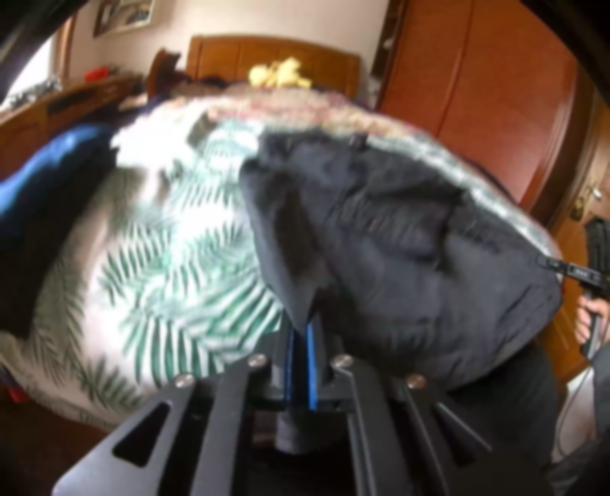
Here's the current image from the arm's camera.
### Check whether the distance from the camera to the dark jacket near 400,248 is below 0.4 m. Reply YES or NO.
YES

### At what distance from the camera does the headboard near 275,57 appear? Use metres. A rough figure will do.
~1.36 m

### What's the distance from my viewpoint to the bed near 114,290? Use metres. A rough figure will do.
~0.15 m

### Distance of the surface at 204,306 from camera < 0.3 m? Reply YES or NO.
YES

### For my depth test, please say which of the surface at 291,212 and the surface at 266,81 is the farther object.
the surface at 266,81

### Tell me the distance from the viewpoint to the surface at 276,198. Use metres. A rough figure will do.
~0.24 m

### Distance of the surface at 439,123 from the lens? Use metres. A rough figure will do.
~1.03 m

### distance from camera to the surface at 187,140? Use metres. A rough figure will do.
~0.41 m

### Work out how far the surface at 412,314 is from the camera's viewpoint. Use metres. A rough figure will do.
~0.17 m

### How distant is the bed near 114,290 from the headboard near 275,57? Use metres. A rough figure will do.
~1.99 m

